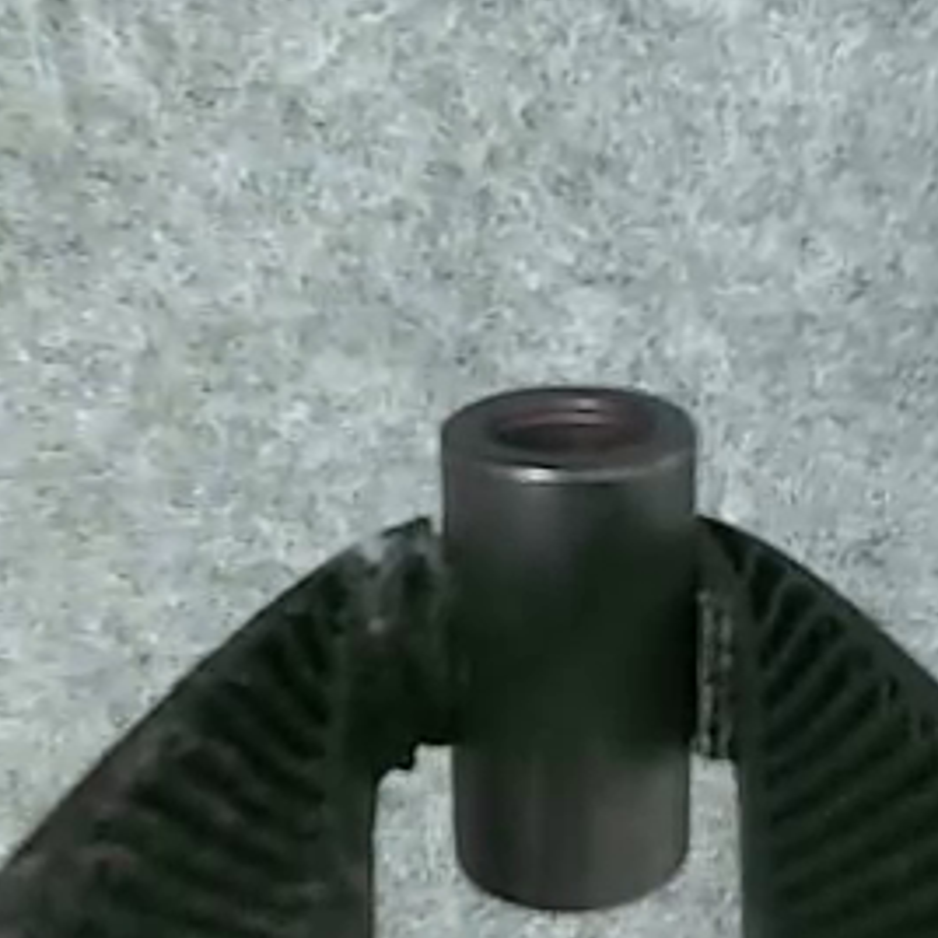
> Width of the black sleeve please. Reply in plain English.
0.019 meters wide.
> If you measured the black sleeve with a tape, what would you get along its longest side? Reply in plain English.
It's 0.043 meters long.
